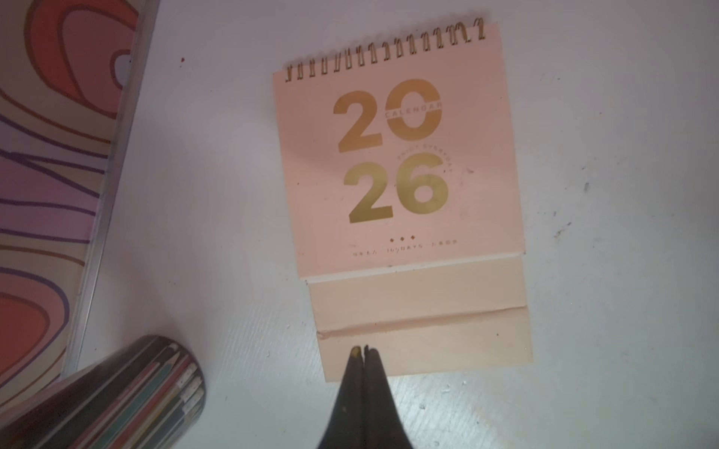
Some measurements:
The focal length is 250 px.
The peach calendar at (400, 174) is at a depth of 0.161 m.
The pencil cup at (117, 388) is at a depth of 0.164 m.
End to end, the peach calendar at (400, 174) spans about 0.216 m.
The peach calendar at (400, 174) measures 0.148 m across.
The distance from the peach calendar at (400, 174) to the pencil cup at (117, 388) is 0.227 m.
